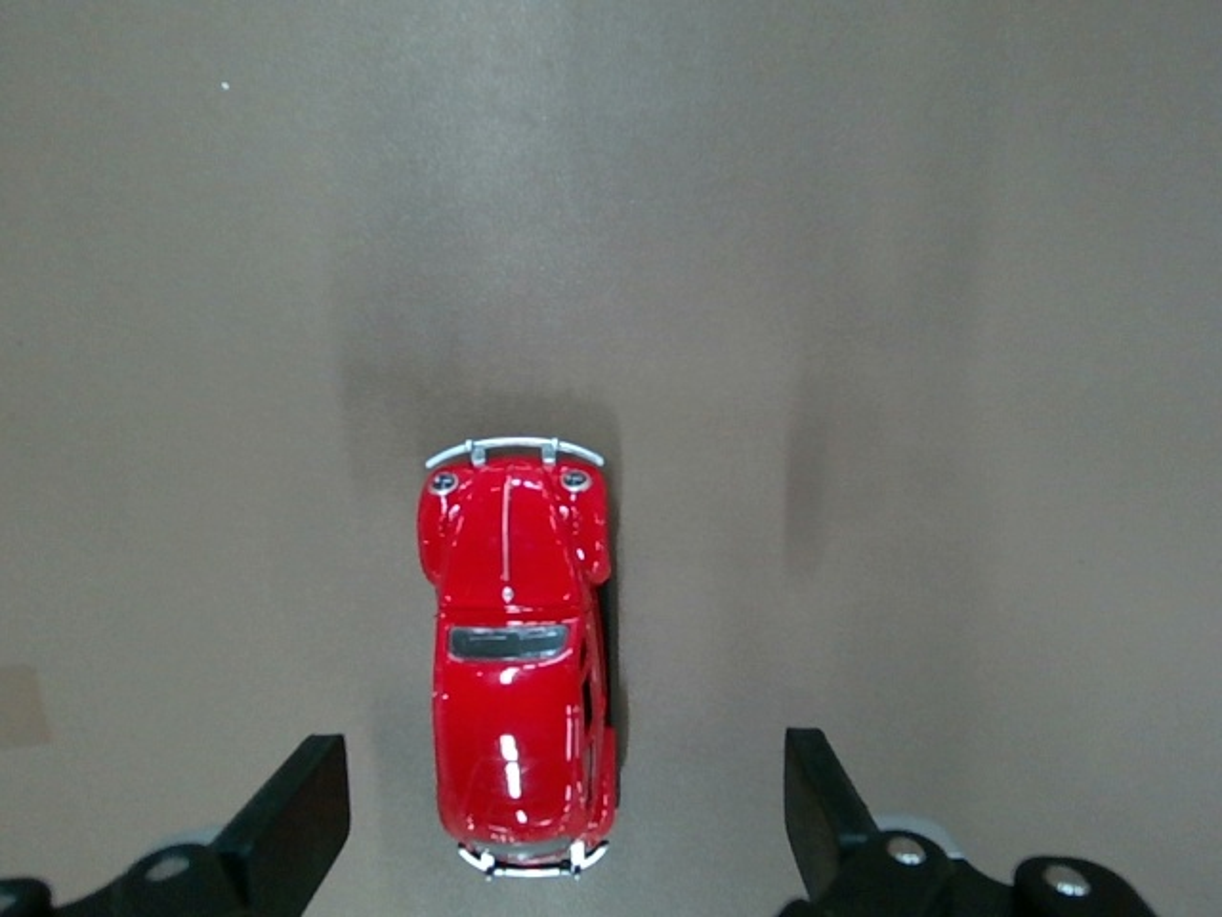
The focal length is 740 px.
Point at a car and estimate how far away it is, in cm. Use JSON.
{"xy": [510, 520], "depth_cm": 16.8}
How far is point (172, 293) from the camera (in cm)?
18.4
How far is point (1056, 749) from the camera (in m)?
0.20
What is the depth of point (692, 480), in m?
0.19
